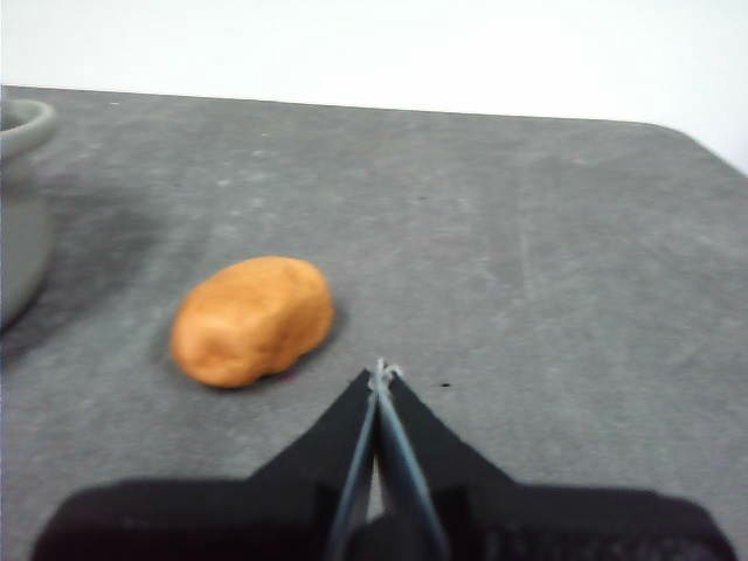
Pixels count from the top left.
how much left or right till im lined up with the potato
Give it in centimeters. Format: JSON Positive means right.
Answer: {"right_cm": -6.3}
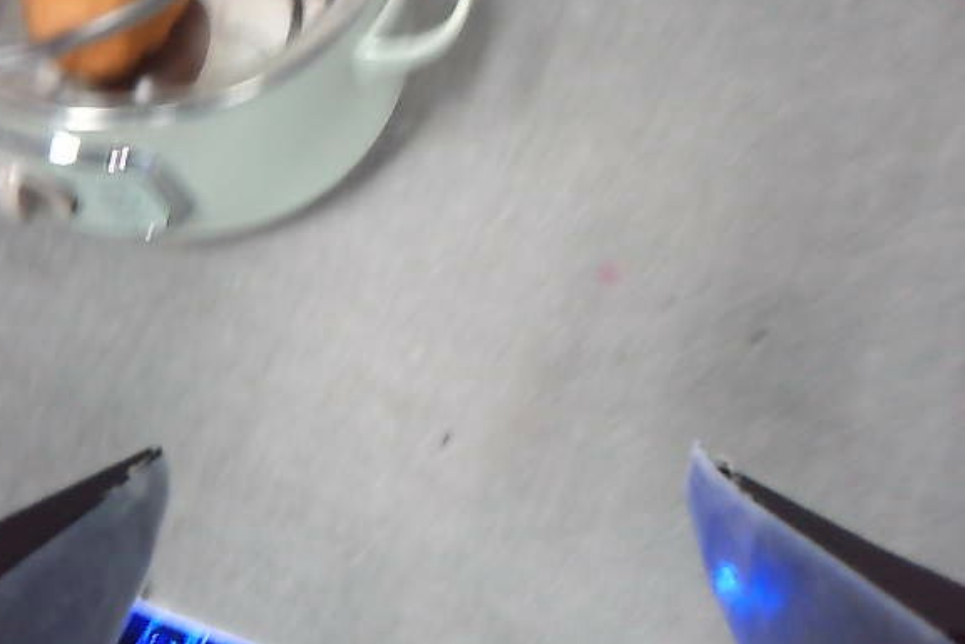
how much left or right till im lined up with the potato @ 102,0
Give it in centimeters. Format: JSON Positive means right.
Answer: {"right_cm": -14.8}
